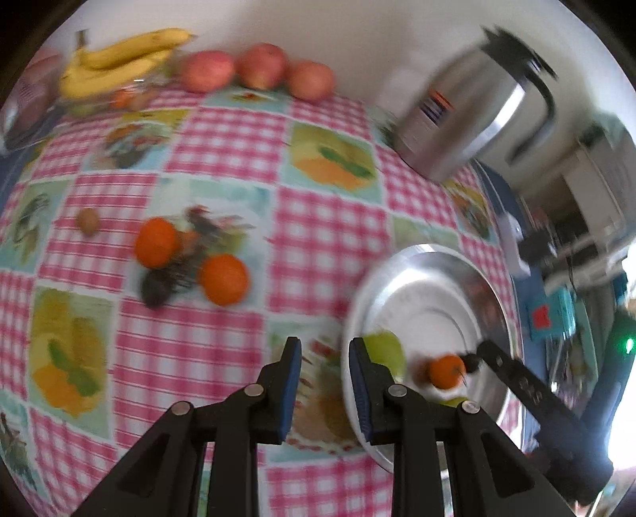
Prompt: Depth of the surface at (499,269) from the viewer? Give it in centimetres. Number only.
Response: 31.4

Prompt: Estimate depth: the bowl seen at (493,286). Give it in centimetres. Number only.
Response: 24.3

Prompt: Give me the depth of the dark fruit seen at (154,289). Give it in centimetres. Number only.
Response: 14.0

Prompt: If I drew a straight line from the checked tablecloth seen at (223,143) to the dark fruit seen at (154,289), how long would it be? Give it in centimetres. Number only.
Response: 17.1

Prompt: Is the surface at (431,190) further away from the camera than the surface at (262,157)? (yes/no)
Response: yes

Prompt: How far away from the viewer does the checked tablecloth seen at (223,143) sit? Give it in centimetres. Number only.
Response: 21.6

